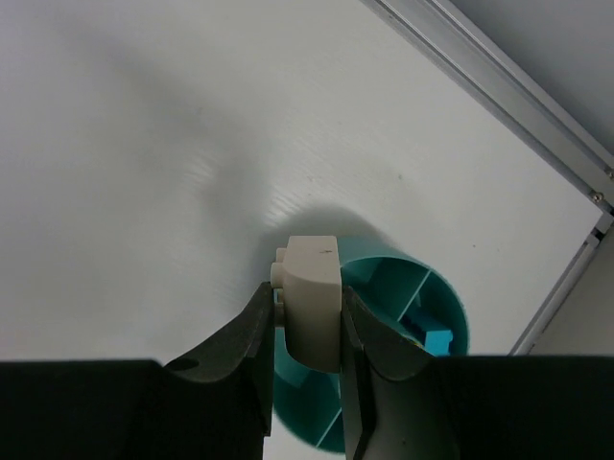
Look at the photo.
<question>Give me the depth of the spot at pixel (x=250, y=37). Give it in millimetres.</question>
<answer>289 millimetres</answer>
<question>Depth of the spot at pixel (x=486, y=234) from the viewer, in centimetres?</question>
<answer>36.6 centimetres</answer>
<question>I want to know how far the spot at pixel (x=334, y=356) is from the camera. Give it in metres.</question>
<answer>0.124 metres</answer>
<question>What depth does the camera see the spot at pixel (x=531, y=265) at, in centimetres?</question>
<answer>38.4 centimetres</answer>
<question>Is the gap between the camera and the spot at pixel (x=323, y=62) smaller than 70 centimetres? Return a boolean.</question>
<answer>True</answer>
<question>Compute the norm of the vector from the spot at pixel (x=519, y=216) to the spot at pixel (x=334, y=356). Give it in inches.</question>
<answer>12.6 inches</answer>
